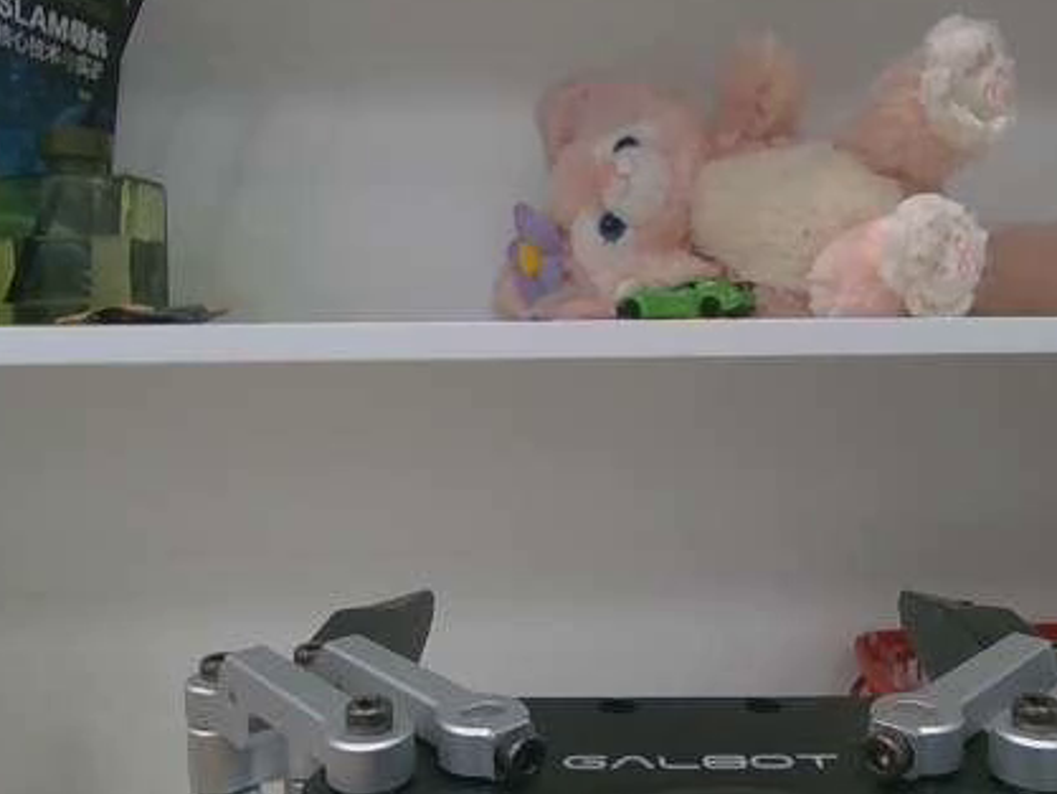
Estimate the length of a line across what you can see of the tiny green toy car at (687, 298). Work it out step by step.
Real span ≈ 7.4 cm
Opposite edges: (624, 298), (754, 298)
Span in pixels = 754 - 624 = 130 px
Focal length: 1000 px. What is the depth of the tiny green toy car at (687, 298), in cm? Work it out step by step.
Depth = focal length * real span / span in pixels = 1000 * 7.4 / 130 = 56.9 cm
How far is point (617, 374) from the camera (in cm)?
72.8
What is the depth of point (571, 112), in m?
0.691
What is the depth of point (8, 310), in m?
0.580
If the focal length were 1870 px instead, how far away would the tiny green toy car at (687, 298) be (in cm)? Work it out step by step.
Depth = focal length * real span / span in pixels = 1870 * 7.4 / 130 = 106.4 cm
